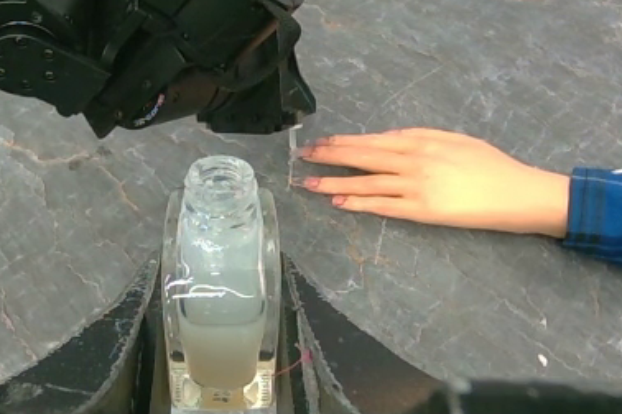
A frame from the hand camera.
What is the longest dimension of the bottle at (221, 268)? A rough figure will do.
5 centimetres
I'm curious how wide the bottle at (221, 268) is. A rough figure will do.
2 centimetres
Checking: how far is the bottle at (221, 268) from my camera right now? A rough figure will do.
11 centimetres
